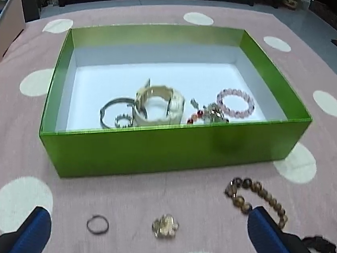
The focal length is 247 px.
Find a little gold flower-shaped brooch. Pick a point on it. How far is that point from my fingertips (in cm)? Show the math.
Where the fingertips would meet: pixel (147, 202), depth ≈ 13.1 cm
Little gold flower-shaped brooch: pixel (165, 226), depth ≈ 21.1 cm
Forward = object depth - fingertip depth = 21.1 - 13.1 = 8.0 cm
Right of the fingertips ≈ 1.6 cm
Down from the fingertips ≈ 4.4 cm
Distance = sqrt(forward^2 + right^2 + down^2) = sqrt(8.0^2 + 1.6^2 + 4.4^2) = 9.3 cm
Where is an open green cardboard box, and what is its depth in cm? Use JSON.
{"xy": [173, 141], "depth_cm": 21.9}
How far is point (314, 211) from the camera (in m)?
0.23
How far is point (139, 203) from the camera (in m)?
0.24
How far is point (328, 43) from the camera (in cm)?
162.3
